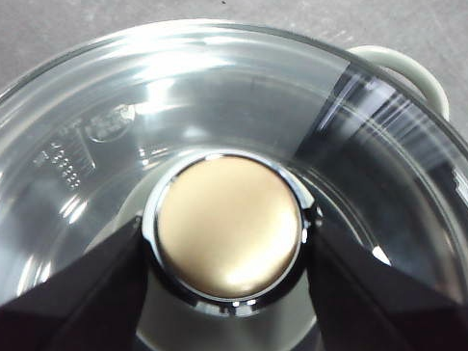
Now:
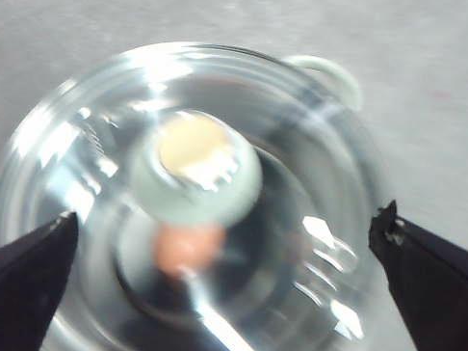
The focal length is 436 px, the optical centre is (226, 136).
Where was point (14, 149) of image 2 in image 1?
out of view
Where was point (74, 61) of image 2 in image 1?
[45, 44]
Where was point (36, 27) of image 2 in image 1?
out of view
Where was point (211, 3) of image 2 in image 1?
out of view
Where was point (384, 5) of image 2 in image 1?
out of view
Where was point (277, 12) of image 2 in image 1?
out of view
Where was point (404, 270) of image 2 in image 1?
on the gripper
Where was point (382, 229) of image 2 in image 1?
on the gripper
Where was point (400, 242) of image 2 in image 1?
on the gripper
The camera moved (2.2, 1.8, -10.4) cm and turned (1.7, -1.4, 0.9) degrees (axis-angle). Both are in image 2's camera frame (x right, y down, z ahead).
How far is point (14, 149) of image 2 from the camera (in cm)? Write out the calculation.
Match in image 1: out of view, so can't triangulate
Depth by eye ~ 28.2 cm
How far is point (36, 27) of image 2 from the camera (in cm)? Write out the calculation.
Match in image 1: out of view, so can't triangulate
Depth by eye ~ 51.3 cm
